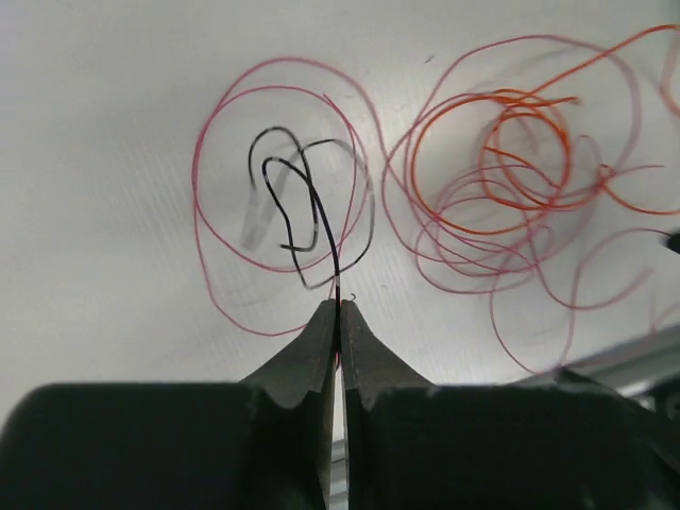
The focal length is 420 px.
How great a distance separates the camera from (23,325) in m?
0.267

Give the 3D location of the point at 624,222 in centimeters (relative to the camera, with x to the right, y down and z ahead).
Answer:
(20.6, -2.9, 27.9)

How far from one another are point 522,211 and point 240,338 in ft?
0.682

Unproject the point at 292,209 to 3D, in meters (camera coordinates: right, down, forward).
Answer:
(-0.024, -0.034, 0.261)

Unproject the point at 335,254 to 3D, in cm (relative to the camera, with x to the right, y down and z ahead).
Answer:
(0.3, -0.6, 27.0)

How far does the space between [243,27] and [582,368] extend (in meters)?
0.333

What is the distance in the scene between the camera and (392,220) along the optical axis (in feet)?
0.876

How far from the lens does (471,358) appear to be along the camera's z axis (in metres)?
0.299

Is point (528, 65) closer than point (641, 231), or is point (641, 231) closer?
point (528, 65)

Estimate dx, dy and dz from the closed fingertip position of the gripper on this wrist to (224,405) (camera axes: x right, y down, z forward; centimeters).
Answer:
(-0.6, -0.6, -11.8)

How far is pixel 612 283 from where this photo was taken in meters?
0.292

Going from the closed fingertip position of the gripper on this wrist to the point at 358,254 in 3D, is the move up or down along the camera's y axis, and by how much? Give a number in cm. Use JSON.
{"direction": "up", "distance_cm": 2.4}

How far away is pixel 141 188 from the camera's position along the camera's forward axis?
0.251 m

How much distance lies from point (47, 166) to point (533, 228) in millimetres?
307

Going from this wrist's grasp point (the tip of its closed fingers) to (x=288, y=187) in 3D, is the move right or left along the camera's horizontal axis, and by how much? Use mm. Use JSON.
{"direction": "left", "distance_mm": 24}

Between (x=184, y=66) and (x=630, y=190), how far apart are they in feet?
0.976

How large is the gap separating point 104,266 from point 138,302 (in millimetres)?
31

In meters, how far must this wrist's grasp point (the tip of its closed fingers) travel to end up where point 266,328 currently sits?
0.141

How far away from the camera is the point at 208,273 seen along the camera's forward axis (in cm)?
26.8

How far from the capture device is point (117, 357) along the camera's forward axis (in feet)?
0.913

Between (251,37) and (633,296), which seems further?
(633,296)

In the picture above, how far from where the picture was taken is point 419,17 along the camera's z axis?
238 millimetres

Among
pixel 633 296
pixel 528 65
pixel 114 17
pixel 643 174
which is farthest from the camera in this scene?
pixel 633 296

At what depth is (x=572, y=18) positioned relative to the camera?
24.4 cm

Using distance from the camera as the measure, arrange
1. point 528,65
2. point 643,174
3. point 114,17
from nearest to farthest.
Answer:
1. point 114,17
2. point 528,65
3. point 643,174

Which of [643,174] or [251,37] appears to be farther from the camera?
[643,174]

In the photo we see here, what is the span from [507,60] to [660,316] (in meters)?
0.226
